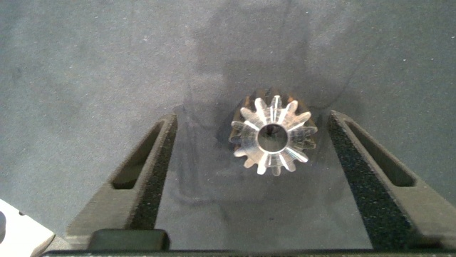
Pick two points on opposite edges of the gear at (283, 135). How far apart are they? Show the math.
True size ≈ 3.5 cm
Endpoints: (237, 131), (311, 138)
Apparent size = sqrt((311 - 237)^2 + (138 - 131)^2) = 74 px
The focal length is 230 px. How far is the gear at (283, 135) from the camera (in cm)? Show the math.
Depth = focal length * true size / apparent size = 230 * 3.5 / 74 = 10.9 cm
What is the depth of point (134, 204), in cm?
7.1
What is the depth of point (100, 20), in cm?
12.4
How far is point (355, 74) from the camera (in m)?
0.119
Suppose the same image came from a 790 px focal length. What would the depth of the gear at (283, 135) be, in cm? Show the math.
Depth = focal length * true size / apparent size = 790 * 3.5 / 74 = 37.4 cm
